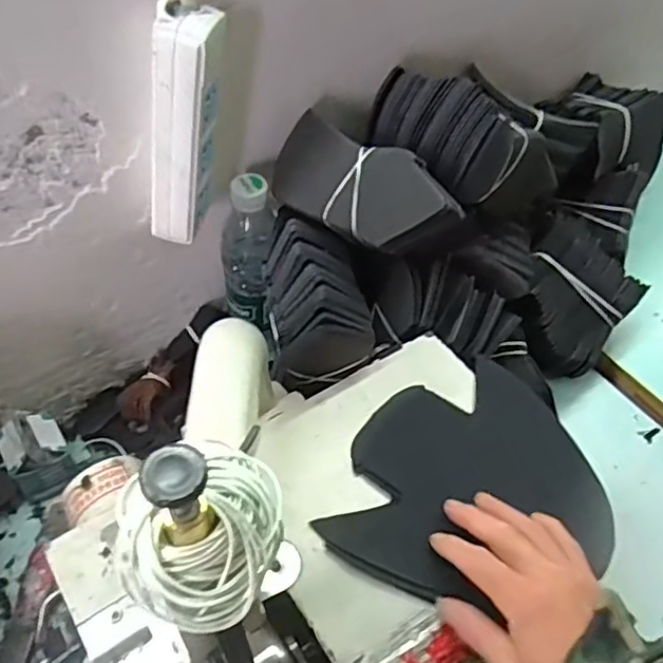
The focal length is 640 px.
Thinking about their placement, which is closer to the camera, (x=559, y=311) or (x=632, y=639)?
(x=632, y=639)

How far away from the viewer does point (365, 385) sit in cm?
51.9

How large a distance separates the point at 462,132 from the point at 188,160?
0.22 meters

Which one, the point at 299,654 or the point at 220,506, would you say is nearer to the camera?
the point at 220,506

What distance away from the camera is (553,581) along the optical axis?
37.1cm

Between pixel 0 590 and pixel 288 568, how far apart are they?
0.29 meters

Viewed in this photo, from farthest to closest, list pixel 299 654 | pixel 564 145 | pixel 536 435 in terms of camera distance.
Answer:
pixel 564 145 > pixel 536 435 > pixel 299 654

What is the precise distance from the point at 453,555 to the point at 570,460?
0.423 feet

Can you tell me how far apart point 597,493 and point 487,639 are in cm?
14.2

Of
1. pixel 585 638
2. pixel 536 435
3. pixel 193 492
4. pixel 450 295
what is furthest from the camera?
pixel 450 295

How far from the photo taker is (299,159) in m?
0.55

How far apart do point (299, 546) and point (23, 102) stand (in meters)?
0.34

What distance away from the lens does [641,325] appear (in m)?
0.76

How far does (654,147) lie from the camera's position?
787 millimetres

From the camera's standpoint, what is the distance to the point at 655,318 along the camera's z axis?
0.76 metres

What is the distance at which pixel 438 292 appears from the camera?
565 mm

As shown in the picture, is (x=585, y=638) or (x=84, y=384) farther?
(x=84, y=384)

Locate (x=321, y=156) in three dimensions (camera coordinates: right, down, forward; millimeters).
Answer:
(-9, -148, 543)

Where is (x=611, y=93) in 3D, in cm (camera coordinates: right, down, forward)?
(33.5, -28.5, 76.6)

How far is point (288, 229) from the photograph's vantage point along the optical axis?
0.54 metres

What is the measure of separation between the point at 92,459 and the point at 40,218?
252mm

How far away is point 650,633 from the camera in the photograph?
557 millimetres

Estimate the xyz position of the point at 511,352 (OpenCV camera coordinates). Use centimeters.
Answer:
(18.2, 2.1, 64.7)
